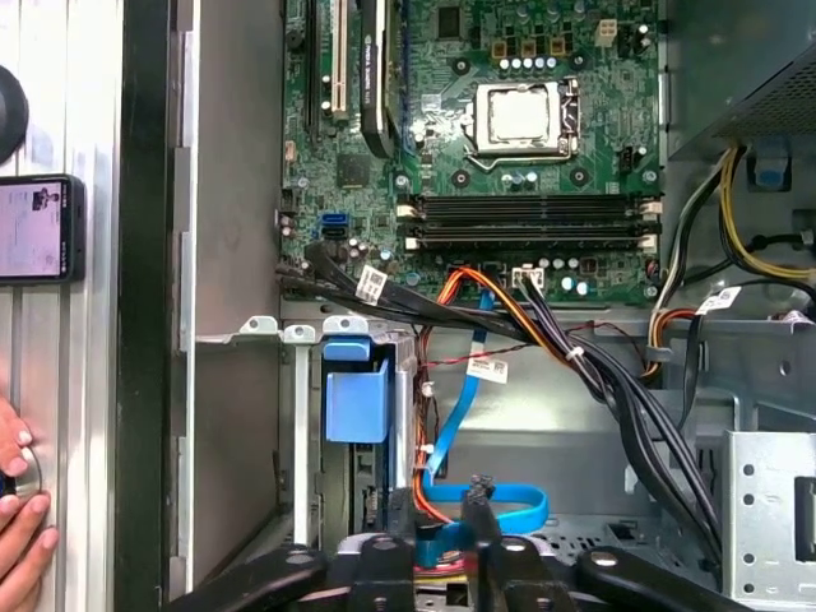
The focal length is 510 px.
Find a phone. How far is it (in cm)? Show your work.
Position in the image: (40, 228)
Edges: (42, 175), (42, 282)
Span in the image = 282 − 175 = 107 px
True span ≈ 7.8 cm
Depth = focal length × true span / span in the image = 510 × 7.8 / 107 = 37.2 cm
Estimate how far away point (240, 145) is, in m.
0.28
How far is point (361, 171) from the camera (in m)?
0.33
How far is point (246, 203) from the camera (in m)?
0.29
